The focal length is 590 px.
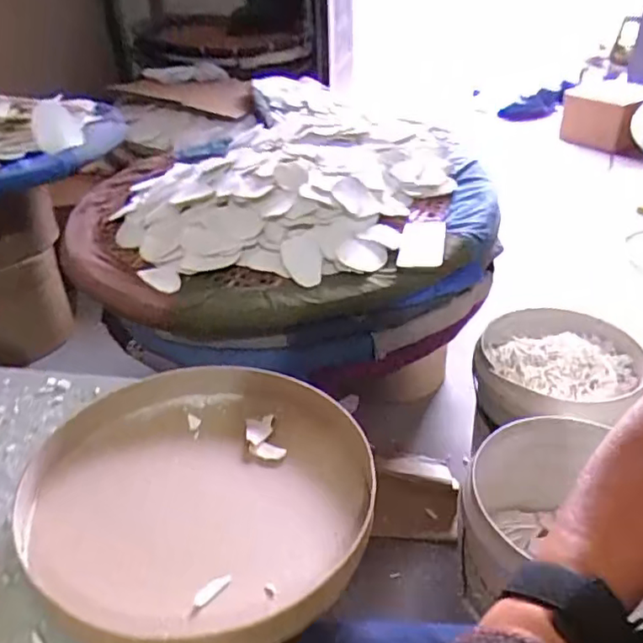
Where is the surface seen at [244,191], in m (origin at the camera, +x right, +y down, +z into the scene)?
(-0.134, -0.227, 1.029)

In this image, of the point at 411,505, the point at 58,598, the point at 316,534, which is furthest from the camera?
the point at 411,505

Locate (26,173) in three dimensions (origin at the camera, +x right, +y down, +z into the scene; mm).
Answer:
(-649, -325, 1296)

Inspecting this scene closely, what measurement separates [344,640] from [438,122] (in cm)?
173.2

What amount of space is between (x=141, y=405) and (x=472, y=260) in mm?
597

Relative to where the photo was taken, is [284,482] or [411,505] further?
[411,505]

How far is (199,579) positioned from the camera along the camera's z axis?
47.1 centimetres

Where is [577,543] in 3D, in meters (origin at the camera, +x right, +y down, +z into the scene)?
(0.135, 0.117, 0.310)

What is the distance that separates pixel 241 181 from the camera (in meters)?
1.05

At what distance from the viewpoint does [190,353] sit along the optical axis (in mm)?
1075

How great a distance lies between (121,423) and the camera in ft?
2.02

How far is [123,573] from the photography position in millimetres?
472

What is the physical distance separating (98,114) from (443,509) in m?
1.31

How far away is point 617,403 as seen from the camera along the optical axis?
0.90 meters

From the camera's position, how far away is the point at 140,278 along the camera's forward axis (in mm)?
1001

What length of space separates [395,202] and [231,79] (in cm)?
137.4

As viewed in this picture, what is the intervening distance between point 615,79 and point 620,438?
7.032ft

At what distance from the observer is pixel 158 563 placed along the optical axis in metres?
0.48

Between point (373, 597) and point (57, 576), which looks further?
point (373, 597)

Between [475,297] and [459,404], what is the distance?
2.042 ft

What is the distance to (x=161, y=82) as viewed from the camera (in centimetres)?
241.1

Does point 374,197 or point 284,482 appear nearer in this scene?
point 284,482

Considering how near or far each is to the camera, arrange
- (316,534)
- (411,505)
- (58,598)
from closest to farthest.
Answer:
(58,598) < (316,534) < (411,505)
